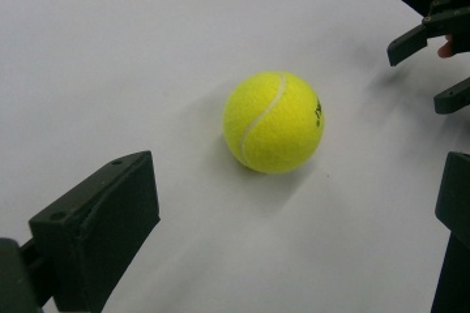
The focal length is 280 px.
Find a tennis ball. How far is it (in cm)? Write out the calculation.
Location: (273, 110)
Endpoints: (223, 122), (323, 122)
Size in the image = 323 - 223 = 100 px
Real size ≈ 6.0 cm
Distance from the camera = focal length * real size / size in the image = 280 * 6.0 / 100 = 16.8 cm
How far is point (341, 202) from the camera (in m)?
0.218
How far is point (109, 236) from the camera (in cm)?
6.9
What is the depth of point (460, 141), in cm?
30.6
